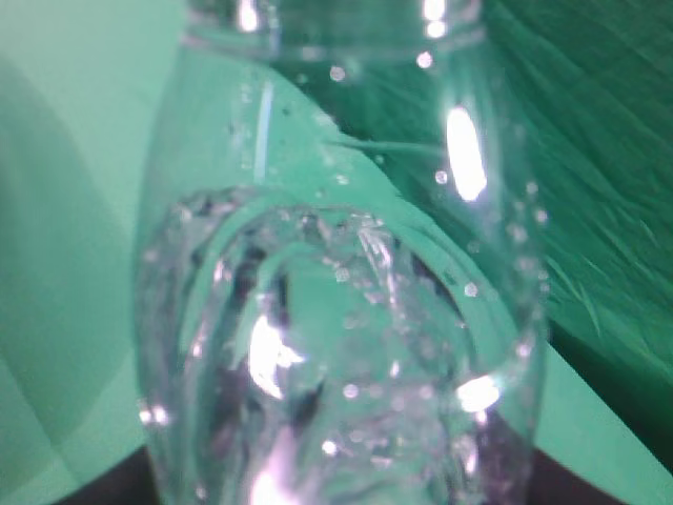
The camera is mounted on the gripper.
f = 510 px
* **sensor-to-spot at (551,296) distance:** 18.4 in
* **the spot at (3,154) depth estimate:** 13.6 in
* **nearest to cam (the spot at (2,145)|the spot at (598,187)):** The spot at (2,145)
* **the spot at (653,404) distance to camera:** 17.1 in
